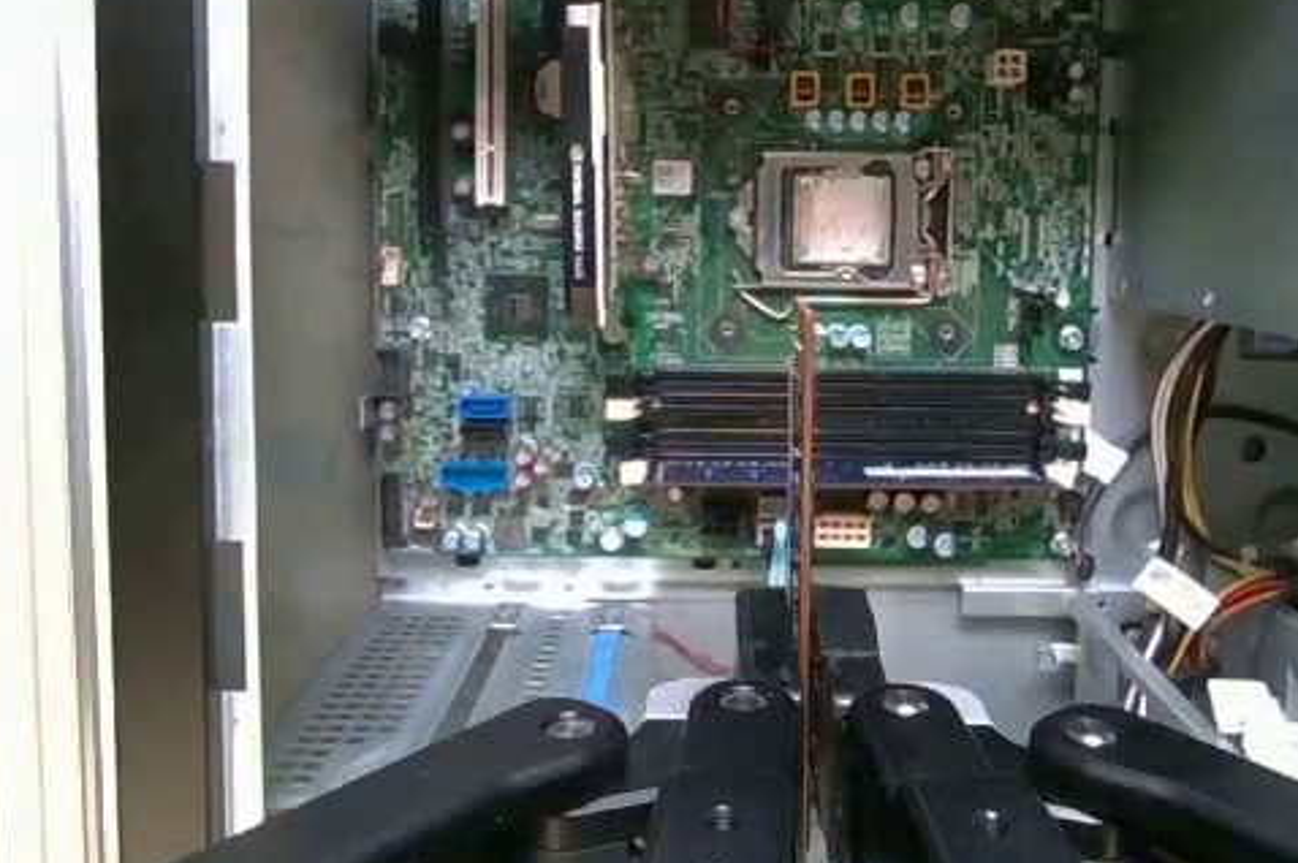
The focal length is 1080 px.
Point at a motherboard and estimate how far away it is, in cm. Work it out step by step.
Location: (677, 123)
Edge pixels: (376, 196), (1092, 214)
Apparent size = √((1092 − 376)² + (214 − 196)²) = 716 px
Real size ≈ 24.6 cm
Distance = focal length × real size / apparent size = 1080 × 24.6 / 716 = 37.1 cm
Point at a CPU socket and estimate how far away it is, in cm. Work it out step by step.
Location: (829, 221)
Edge pixels: (731, 225), (949, 225)
Apparent size = 949 − 731 = 218 px
Real size ≈ 7.4 cm
Distance = focal length × real size / apparent size = 1080 × 7.4 / 218 = 36.7 cm
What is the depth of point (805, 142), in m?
0.366
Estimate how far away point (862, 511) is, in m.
0.368
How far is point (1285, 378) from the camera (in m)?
0.384
